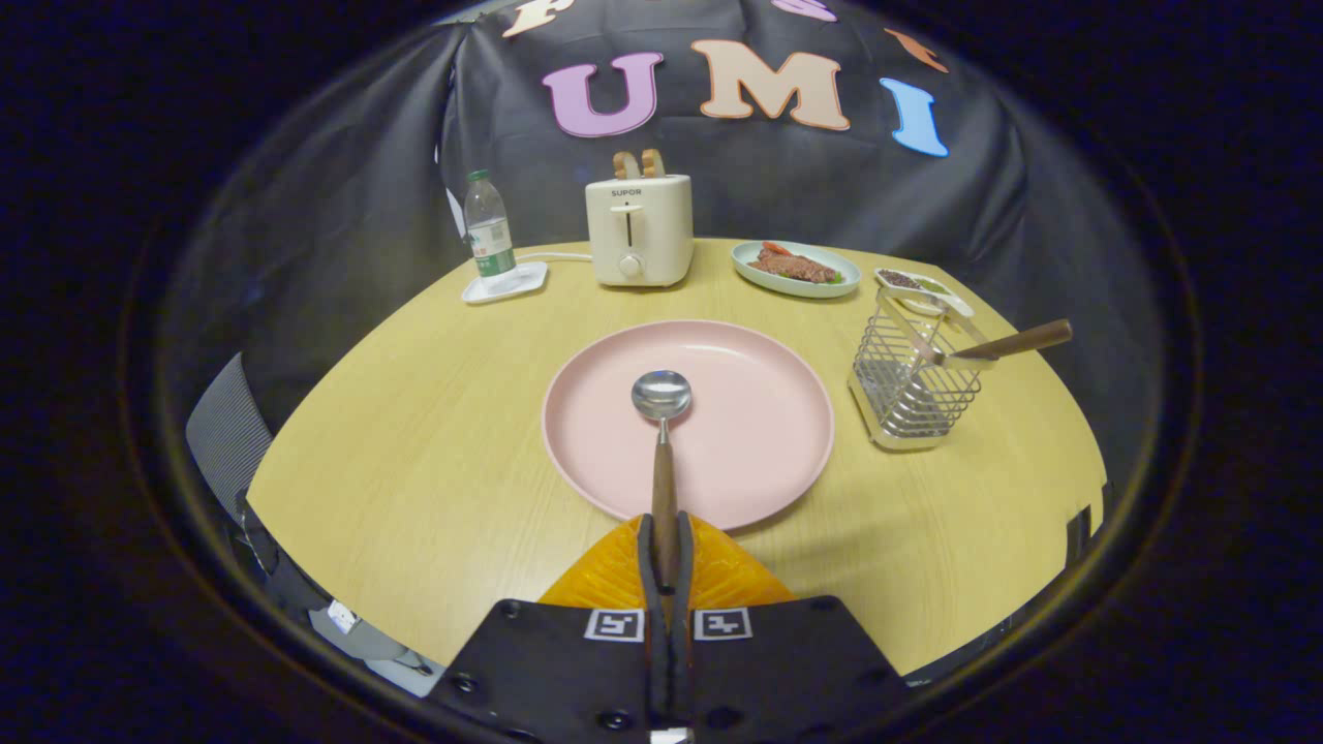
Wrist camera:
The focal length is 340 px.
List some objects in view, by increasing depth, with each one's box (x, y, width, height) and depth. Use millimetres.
pink plate: [543, 320, 291, 209]; 244 mm
white toaster: [585, 175, 109, 111]; 382 mm
plastic bottle: [464, 169, 56, 123]; 389 mm
cooked meat: [749, 248, 88, 35]; 419 mm
oval food plate: [732, 241, 130, 58]; 522 mm
white tray: [462, 261, 86, 43]; 528 mm

